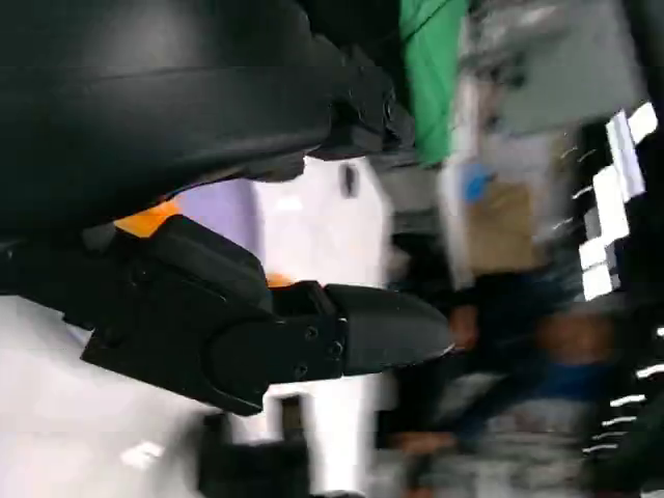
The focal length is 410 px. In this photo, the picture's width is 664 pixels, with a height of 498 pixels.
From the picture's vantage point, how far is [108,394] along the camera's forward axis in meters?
0.26

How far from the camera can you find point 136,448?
0.28 m

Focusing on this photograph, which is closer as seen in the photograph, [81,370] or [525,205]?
[81,370]

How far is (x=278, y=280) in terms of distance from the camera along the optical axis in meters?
0.43

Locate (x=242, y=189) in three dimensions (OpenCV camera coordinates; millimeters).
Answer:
(-86, -56, 371)

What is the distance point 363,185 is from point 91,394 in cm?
54.9

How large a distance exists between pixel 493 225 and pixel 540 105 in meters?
0.40

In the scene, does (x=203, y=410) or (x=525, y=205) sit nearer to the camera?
(x=203, y=410)

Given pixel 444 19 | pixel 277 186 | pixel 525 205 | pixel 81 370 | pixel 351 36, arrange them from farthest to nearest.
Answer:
pixel 525 205 → pixel 444 19 → pixel 351 36 → pixel 277 186 → pixel 81 370

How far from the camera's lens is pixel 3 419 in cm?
20.6

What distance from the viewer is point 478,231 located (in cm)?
140.5

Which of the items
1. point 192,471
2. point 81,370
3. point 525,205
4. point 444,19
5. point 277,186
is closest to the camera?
point 81,370

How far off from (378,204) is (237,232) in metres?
0.46

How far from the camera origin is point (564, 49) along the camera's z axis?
1203 mm

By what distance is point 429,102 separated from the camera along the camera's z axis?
85.2cm

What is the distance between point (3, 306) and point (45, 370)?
4.2cm

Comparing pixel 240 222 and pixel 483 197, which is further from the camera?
pixel 483 197

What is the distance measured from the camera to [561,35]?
1.22m

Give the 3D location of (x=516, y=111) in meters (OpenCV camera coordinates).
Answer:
(0.558, -0.437, 1.269)

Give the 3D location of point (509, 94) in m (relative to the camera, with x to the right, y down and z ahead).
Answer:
(0.553, -0.502, 1.303)

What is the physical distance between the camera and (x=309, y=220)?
53.2cm

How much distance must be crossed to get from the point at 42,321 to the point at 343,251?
44.2cm

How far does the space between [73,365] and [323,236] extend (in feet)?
1.20
